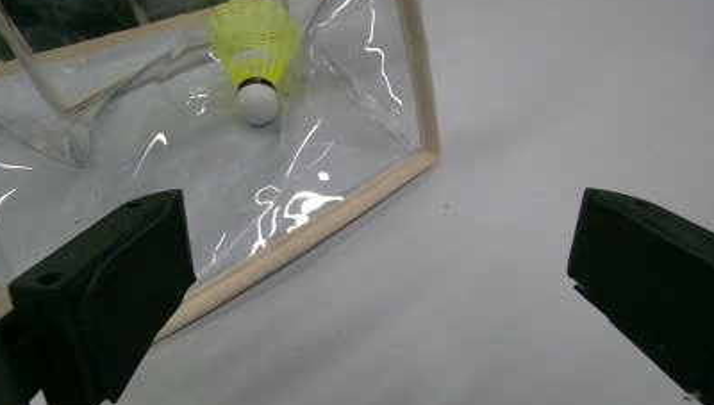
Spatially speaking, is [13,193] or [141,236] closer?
[141,236]

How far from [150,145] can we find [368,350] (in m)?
0.191

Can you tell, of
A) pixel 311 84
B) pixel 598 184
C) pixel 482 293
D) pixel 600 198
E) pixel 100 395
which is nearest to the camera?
pixel 100 395

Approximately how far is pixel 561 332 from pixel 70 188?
258 mm

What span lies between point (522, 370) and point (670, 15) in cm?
39.4

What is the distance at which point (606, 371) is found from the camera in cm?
13.6

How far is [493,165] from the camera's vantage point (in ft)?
0.706

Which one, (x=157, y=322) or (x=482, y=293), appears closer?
(x=157, y=322)

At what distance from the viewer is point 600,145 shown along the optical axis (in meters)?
0.226

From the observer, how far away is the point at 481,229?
0.183m

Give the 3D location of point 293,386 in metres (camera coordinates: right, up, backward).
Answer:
(-0.022, -0.064, -0.134)

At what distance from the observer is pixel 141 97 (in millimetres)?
282

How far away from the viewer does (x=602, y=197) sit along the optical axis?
0.274 feet

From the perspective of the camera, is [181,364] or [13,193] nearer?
[181,364]

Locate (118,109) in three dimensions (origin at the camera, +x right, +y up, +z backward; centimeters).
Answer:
(-17.1, 6.7, -27.3)

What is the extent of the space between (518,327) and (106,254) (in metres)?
0.139

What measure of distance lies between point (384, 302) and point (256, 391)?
0.057 meters

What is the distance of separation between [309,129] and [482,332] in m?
0.157

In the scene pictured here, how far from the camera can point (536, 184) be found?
0.203 metres

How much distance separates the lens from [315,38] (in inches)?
13.46

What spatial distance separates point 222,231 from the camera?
186 millimetres

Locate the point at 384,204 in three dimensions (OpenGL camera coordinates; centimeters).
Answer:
(1.4, -0.1, -19.5)

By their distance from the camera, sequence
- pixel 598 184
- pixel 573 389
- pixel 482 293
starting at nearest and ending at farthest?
pixel 573 389, pixel 482 293, pixel 598 184
